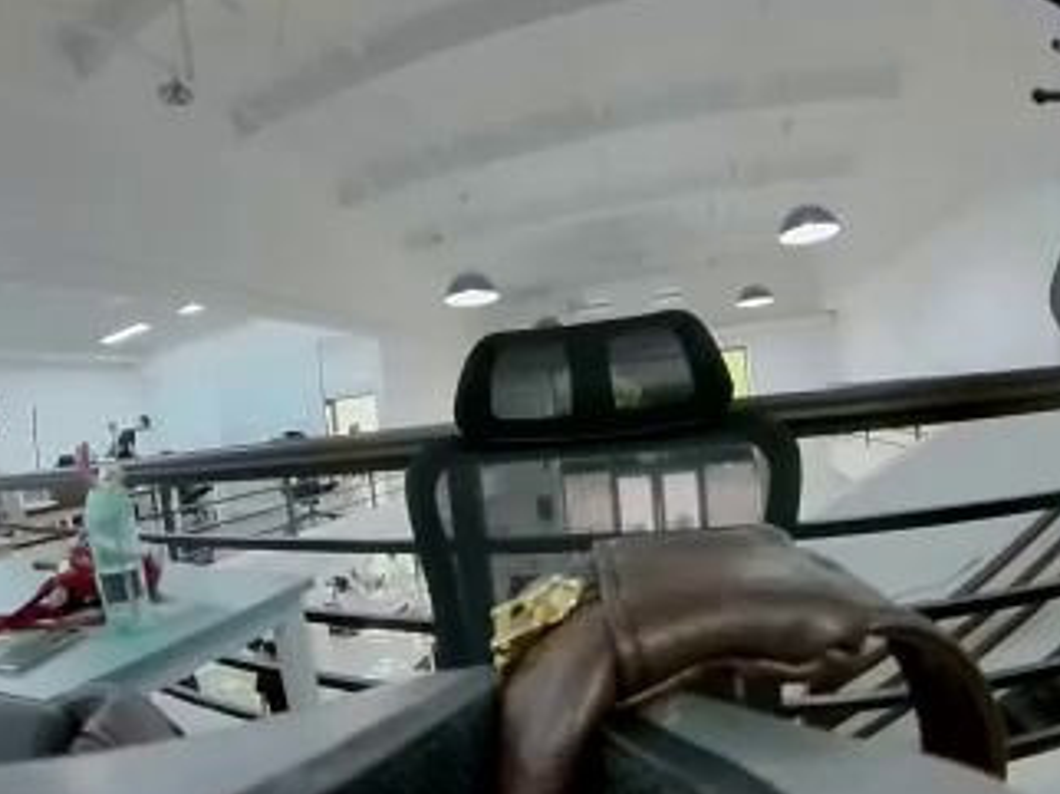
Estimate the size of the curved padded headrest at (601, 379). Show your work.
True size ≈ 34.5 cm
Edges: (456, 399), (723, 364)
Size in pixels = sqrt((723 - 456)^2 + (399 - 364)^2) = 269 px
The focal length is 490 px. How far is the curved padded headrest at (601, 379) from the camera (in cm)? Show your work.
Distance from the camera = focal length * true size / size in pixels = 490 * 34.5 / 269 = 62.8 cm
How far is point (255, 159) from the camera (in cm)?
380.2
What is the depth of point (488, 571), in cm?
64.1
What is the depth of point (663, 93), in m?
3.46
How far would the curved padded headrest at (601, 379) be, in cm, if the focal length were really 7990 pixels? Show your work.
Distance from the camera = focal length * true size / size in pixels = 7990 * 34.5 / 269 = 1024.7 cm
